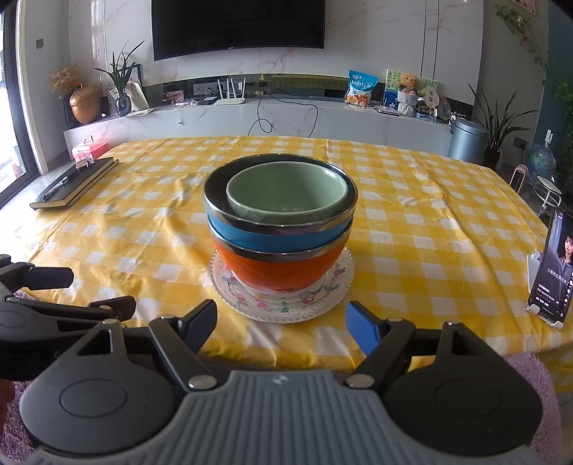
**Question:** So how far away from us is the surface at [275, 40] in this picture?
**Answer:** 135.2cm from the camera.

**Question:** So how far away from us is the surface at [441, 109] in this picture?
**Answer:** 146.7cm from the camera.

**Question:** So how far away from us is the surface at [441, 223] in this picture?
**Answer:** 37.3cm from the camera.

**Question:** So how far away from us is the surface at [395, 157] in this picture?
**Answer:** 57.5cm from the camera.

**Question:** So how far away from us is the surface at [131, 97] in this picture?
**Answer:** 162.3cm from the camera.

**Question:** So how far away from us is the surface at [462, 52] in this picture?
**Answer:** 121.4cm from the camera.

